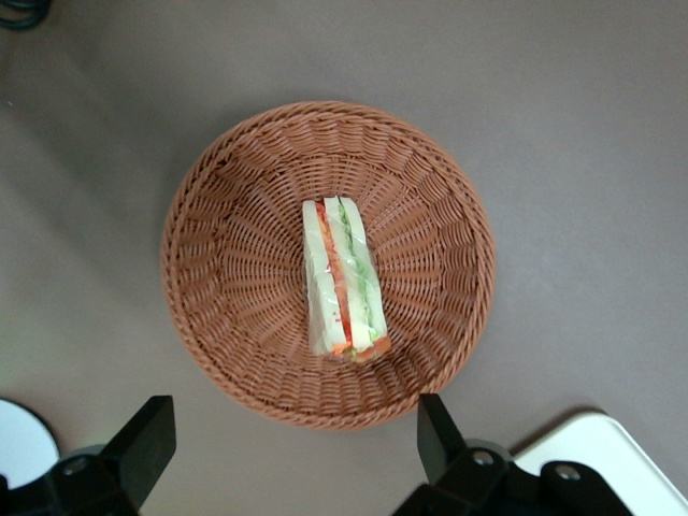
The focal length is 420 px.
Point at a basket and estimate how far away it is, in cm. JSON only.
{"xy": [215, 194], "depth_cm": 37.7}
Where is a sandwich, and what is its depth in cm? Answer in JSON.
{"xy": [344, 281], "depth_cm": 31.4}
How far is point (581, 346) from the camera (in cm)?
41.3
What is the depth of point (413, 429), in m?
0.45
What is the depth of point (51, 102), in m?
0.40
